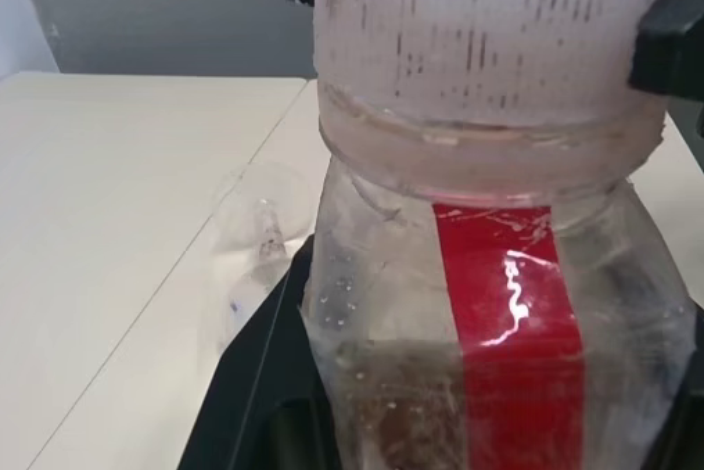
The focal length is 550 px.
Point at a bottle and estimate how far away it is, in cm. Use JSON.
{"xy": [499, 316], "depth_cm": 5.8}
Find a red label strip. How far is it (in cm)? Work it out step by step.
Pixel: (524, 426)
Endpoints: (464, 365), (581, 351)
Size in pixels = √((581 - 464)² + (365 - 351)²) = 118 px
True size ≈ 1.2 cm
Depth = focal length · true size / size in pixels = 550 · 1.2 / 118 = 5.6 cm
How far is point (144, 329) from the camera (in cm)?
31.8
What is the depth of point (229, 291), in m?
0.334
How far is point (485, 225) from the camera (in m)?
0.060
